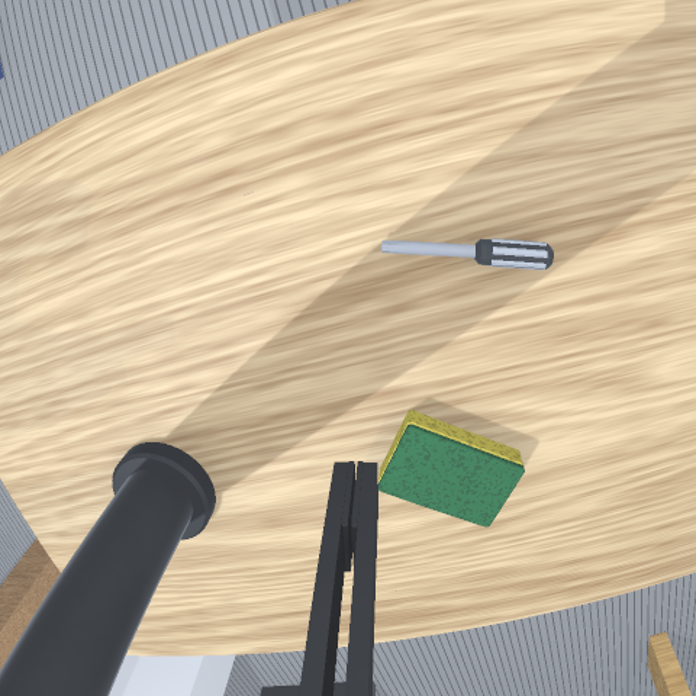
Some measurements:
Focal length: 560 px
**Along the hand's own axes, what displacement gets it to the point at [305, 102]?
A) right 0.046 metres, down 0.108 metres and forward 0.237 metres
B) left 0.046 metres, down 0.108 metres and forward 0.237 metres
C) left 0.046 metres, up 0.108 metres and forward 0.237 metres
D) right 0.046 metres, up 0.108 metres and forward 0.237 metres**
C)

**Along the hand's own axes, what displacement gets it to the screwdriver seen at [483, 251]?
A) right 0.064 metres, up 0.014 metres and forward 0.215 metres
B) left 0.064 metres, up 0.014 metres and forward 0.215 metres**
A)

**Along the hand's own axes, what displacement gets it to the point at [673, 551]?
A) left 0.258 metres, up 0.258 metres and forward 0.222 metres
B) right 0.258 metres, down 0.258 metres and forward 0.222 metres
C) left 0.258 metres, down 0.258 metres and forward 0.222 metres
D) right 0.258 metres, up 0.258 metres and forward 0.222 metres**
B)

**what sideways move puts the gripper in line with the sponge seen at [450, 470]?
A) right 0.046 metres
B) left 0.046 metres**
A)

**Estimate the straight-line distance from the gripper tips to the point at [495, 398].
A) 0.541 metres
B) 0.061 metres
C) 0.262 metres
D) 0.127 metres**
C)

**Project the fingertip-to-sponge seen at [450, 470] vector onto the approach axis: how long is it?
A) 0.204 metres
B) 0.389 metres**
A)

